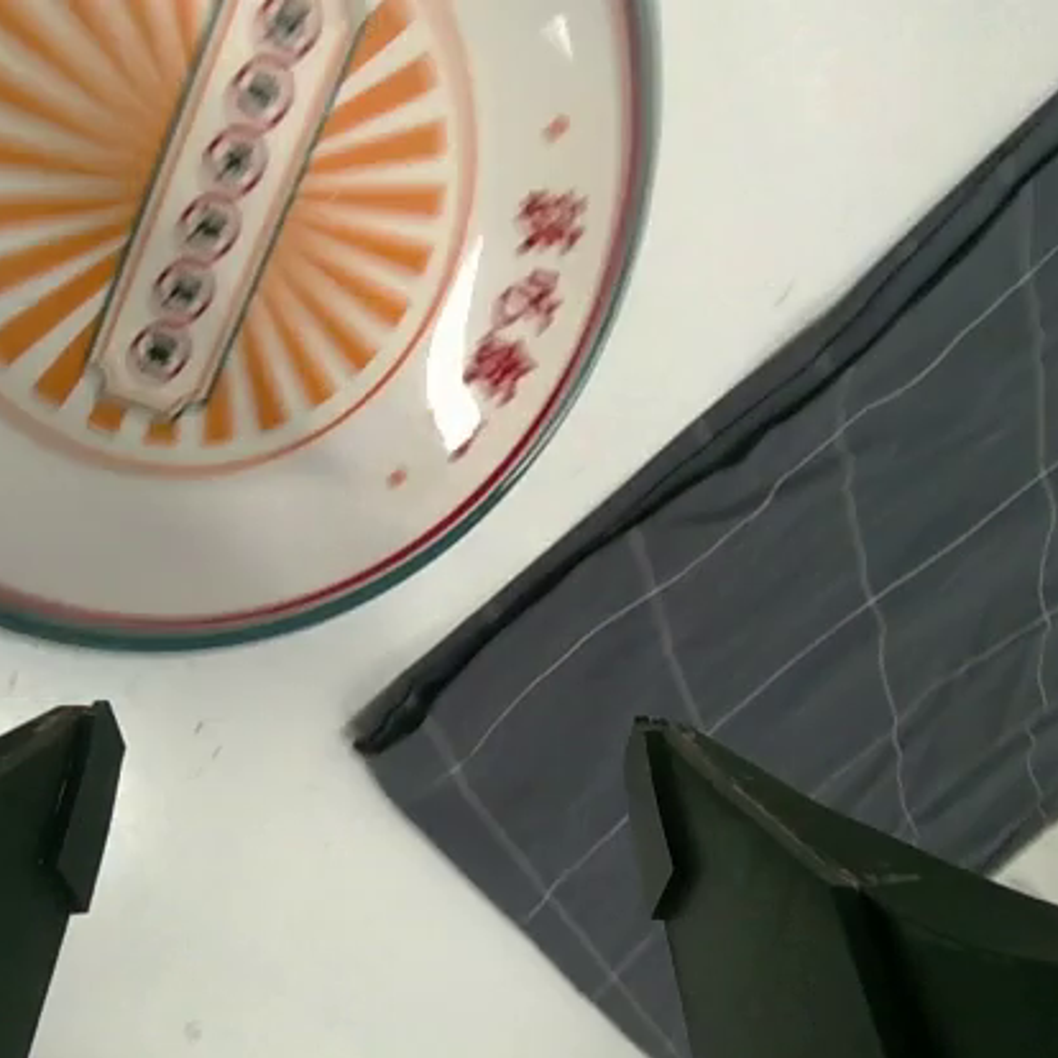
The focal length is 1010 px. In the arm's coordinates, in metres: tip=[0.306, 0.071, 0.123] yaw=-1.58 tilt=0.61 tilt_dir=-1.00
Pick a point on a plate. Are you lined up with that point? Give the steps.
Plate: pixel (146, 320)
Where the gripper would land, going straight down: (137, 468)
Offset right in the picture ≈ 0.007 m
Offset up in the picture ≈ 0.034 m
Picture right, in the arm's axes = (cos(yaw), sin(yaw)) = (cos(-1.58), sin(-1.58)) = (-0.009, -1.000)
Picture up, in the arm's axes = (-sin(yaw), cos(yaw)) = (1.000, -0.009)
Move = offset right * picture right + offset up * picture up = 0.007 * (-0.009, -1.000) + 0.034 * (1.000, -0.009) = (0.034, -0.007) m
Goal = tip + move = (0.306, 0.071) + (0.034, -0.007) = (0.340, 0.064) m
Length of the move = sqrt(0.034^2 + (-0.007)^2) = 0.035 m
Lined up (within 0.02 m)? 0.035 >= 0.02, so no
